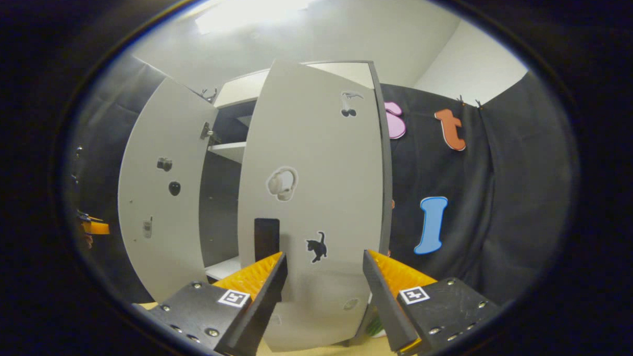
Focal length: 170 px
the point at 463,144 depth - 58.5 centimeters
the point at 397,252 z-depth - 59.1 centimeters
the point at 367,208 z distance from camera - 27.6 centimeters
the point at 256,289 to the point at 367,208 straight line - 23.4 centimeters
